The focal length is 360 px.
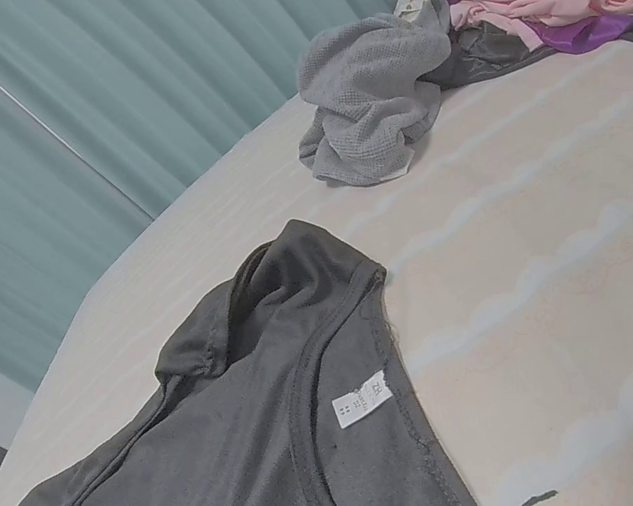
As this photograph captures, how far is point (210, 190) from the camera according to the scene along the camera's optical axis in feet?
2.911

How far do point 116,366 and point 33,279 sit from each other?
5.591 feet

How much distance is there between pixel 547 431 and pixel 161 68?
5.358 feet

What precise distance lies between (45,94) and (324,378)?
173.3 centimetres

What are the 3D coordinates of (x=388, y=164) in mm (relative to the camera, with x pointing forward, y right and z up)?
(318, 61, 77)

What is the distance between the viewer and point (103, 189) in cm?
152.0

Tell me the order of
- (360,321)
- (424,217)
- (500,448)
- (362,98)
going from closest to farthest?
(500,448) < (360,321) < (424,217) < (362,98)

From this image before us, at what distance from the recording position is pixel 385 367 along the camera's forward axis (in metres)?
0.178

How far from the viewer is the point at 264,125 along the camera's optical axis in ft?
3.548

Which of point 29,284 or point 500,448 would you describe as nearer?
point 500,448

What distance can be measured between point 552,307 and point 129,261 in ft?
3.651

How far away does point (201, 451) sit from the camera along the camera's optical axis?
20.8 cm

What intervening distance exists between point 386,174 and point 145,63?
141.9 centimetres

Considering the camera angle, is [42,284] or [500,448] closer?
[500,448]

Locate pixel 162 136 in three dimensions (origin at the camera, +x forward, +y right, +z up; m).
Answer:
(1.475, -0.625, 0.514)

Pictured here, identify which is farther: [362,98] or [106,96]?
[106,96]

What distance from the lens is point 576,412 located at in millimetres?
110

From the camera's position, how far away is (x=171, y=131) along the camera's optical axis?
58.03 inches

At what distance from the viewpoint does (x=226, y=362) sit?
0.851 feet

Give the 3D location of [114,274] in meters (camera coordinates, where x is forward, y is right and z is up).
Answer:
(1.113, -0.669, -0.042)

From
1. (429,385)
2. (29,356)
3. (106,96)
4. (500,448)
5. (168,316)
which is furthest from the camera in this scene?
(29,356)

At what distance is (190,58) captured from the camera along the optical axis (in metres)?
1.360

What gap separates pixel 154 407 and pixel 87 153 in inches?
60.68
